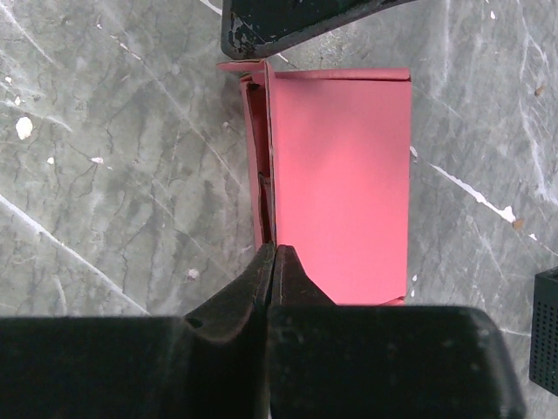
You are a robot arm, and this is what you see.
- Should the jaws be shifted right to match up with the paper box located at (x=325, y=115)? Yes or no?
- Yes.
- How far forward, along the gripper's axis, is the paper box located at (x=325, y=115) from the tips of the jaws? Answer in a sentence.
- Along the tool axis, the paper box located at (x=325, y=115) sits beyond the tool tip by 2.1 in.
